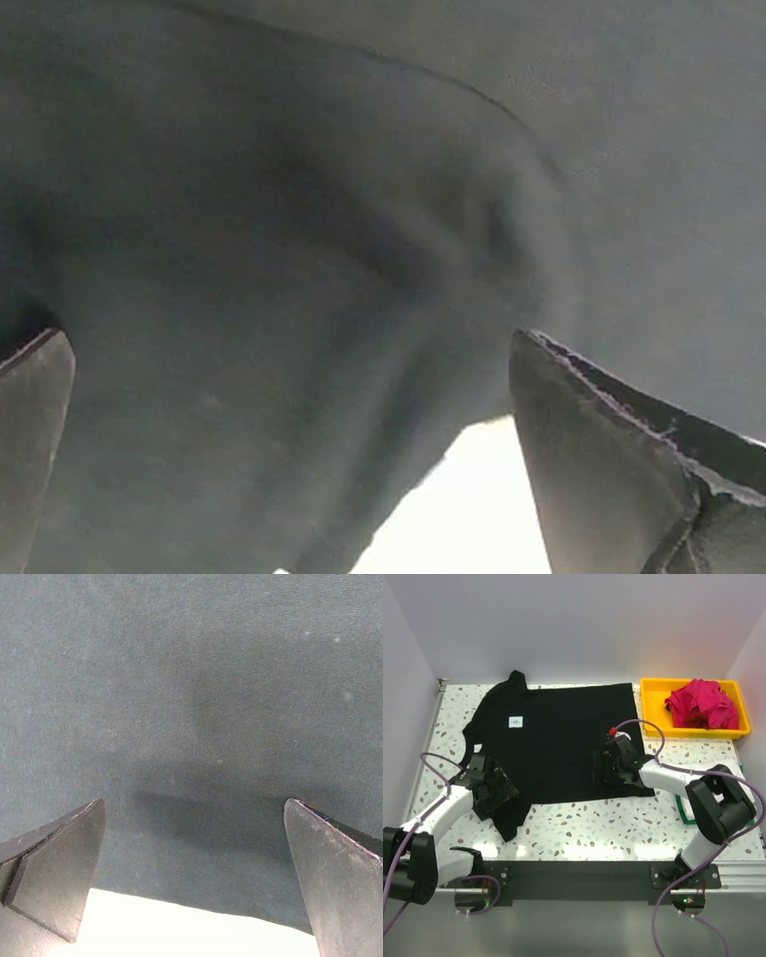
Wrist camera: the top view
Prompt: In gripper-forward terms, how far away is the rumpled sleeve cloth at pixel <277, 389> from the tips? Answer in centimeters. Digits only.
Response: 0.6

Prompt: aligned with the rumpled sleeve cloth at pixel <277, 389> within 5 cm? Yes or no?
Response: Yes

